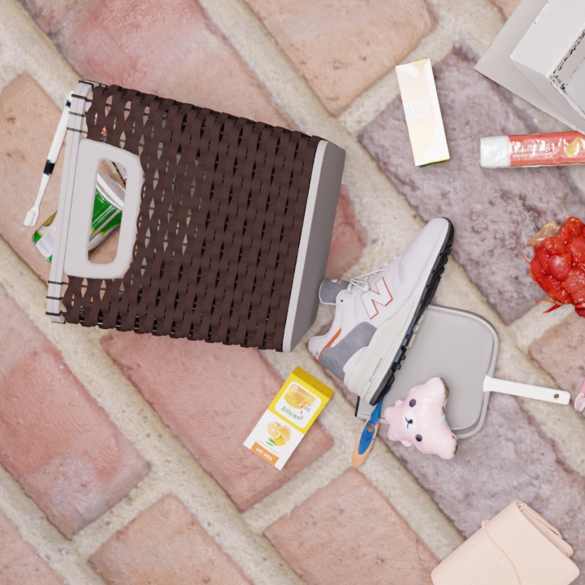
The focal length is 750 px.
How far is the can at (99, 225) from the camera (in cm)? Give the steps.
Endpoints: (44, 259), (123, 186)
Actual size ≈ 13.6 cm
Size in pixels = √((123 − 44)² + (259 − 186)²) = 108 px
Depth = focal length × actual size ÷ size in pixels = 750 × 13.6 ÷ 108 = 94.4 cm
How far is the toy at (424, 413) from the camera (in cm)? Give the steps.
Endpoints: (439, 377), (440, 457)
Actual size ≈ 9.9 cm
Size in pixels = √((440 − 439)² + (457 − 377)²) = 80 px
Depth = focal length × actual size ÷ size in pixels = 750 × 9.9 ÷ 80 = 92.8 cm
